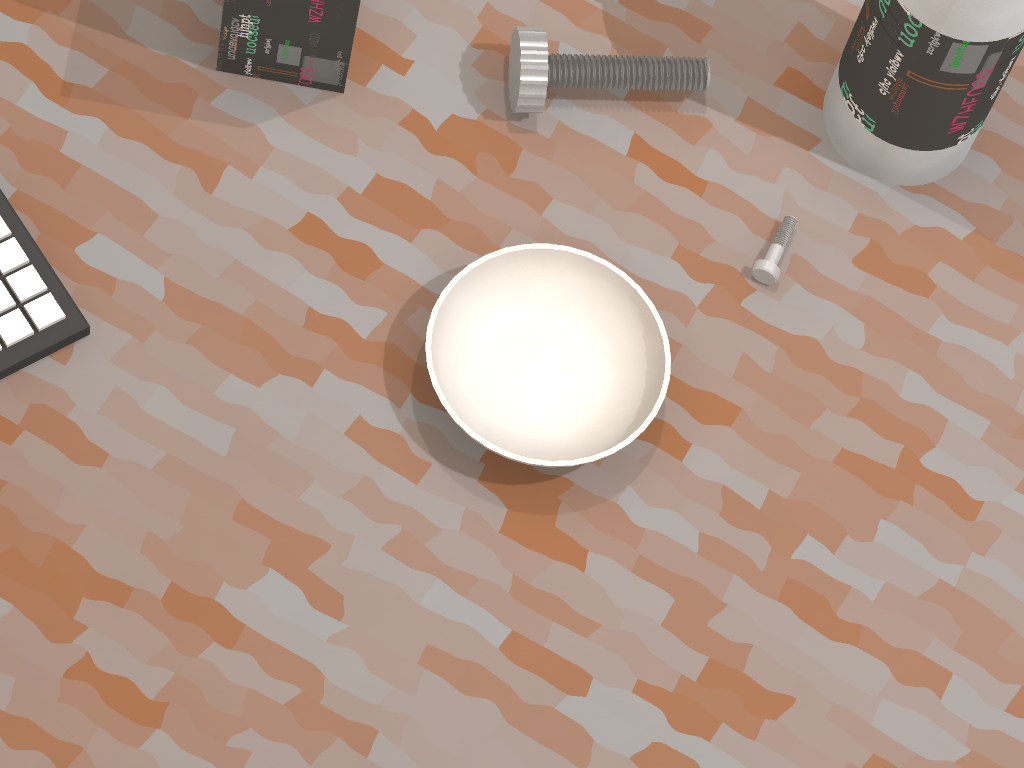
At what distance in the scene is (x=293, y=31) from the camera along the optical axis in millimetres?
1819

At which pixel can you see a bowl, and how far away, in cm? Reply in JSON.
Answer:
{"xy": [548, 355], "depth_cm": 181.3}

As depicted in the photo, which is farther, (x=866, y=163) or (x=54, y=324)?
(x=866, y=163)

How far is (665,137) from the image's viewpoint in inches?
74.29

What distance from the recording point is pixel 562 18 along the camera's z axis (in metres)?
1.91

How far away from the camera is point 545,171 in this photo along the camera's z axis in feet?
6.12

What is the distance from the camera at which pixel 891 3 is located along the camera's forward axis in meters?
1.77

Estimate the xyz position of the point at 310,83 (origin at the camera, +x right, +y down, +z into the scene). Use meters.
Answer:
(-0.112, -0.167, 1.865)

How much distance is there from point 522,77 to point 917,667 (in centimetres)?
38.7

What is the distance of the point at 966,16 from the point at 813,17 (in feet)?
0.69

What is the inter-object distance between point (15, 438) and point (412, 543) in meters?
0.21

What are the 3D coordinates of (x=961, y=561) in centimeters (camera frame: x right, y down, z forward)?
(24.0, 9.5, 179.7)

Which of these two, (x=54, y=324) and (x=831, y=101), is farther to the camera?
(x=831, y=101)

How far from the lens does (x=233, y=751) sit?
5.561ft

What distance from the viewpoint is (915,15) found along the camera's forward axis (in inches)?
69.16

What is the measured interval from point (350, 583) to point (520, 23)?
0.36m

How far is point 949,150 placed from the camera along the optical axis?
1867mm
